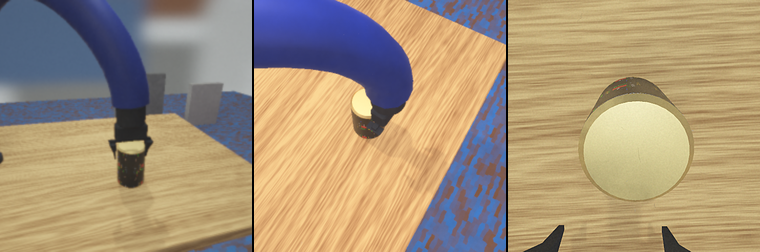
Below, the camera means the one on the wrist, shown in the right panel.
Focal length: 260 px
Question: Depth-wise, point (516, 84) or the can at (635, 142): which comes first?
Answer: The can at (635, 142)

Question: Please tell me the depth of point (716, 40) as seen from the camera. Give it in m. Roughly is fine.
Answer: 0.25 meters

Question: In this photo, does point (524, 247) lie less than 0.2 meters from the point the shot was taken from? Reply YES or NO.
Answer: NO

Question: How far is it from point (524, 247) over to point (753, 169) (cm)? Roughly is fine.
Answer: 28 centimeters

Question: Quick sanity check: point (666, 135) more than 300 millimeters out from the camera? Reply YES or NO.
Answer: NO

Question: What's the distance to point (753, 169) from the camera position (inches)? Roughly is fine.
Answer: 11 inches

